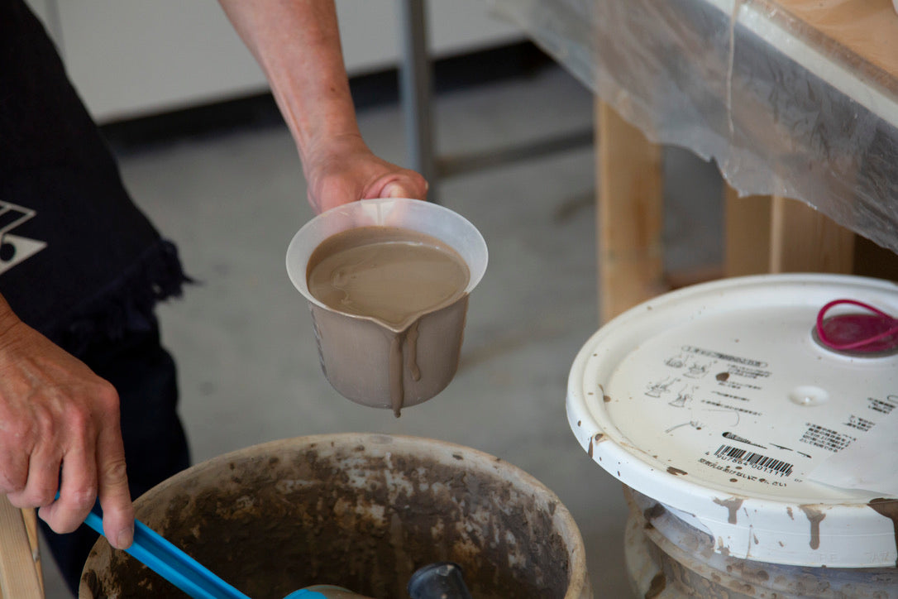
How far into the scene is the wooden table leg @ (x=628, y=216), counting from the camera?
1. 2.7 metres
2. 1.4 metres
1.
